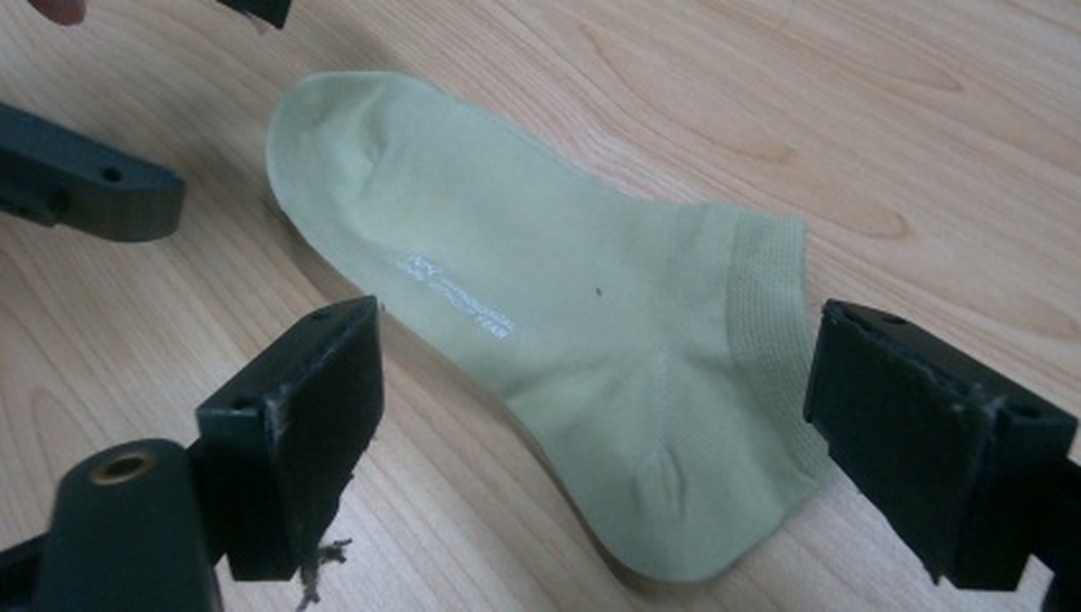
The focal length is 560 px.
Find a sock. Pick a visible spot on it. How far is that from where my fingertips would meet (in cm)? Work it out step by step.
Where the fingertips would meet: pixel (583, 337), depth: about 11.2 cm
Sock: pixel (610, 302), depth: about 15.9 cm
Ahead = object depth - fingertip depth = 15.9 - 11.2 = 4.7 cm
Right of the fingertips: about 1.1 cm
Down from the fingertips: about -0.7 cm
Distance = sqrt(ahead^2 + right^2 + down^2) = sqrt(4.7^2 + 1.1^2 + (-0.7)^2) = 4.9 cm
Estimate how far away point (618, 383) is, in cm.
14.9
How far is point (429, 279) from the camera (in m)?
0.166
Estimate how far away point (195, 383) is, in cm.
16.8
